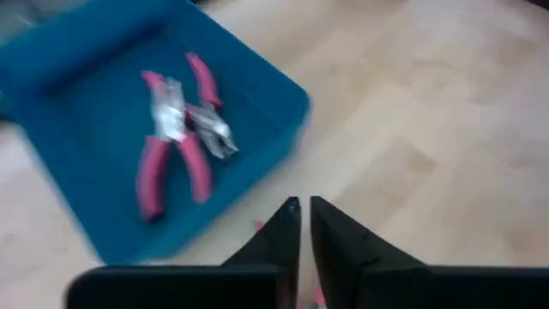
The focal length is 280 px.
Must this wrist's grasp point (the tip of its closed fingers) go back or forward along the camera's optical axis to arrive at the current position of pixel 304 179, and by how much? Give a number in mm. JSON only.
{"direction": "forward", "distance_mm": 152}

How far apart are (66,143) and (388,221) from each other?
31.4cm

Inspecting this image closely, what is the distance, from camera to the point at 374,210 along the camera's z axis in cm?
24.6

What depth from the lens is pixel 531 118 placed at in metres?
0.278

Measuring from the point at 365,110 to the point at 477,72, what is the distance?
0.453 ft

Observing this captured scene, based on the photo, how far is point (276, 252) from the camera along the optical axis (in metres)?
0.063

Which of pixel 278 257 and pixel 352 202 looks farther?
pixel 352 202

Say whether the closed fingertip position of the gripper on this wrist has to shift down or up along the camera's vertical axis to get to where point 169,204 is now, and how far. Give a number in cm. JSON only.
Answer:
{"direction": "down", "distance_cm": 2.5}

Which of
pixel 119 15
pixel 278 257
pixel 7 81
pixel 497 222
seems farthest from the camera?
pixel 119 15

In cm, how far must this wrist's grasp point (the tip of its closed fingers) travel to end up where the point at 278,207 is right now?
14.4

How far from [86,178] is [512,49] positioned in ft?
1.547

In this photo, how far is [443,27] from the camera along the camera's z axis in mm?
338

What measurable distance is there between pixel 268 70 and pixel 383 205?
0.156 m

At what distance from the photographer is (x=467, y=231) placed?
23.4cm

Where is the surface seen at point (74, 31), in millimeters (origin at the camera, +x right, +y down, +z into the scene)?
(-211, -131, 285)

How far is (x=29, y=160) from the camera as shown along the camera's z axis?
285 mm

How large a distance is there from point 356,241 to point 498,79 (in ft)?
1.113

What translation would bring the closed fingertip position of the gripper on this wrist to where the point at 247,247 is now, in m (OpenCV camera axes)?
(-0.017, 0.003, -0.043)

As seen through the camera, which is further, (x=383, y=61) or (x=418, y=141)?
(x=383, y=61)

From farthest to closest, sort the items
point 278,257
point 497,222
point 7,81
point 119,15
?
point 119,15
point 7,81
point 497,222
point 278,257

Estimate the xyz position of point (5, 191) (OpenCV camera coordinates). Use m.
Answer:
(-0.268, 0.034, 0.271)

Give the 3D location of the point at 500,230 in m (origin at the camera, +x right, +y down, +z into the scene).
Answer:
(0.190, 0.062, 0.233)

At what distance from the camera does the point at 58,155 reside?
23.6 cm

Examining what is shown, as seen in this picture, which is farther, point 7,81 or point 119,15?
point 119,15

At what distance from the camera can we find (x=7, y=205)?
0.870 feet

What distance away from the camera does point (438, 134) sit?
27.5 centimetres

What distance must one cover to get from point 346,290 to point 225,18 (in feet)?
1.230
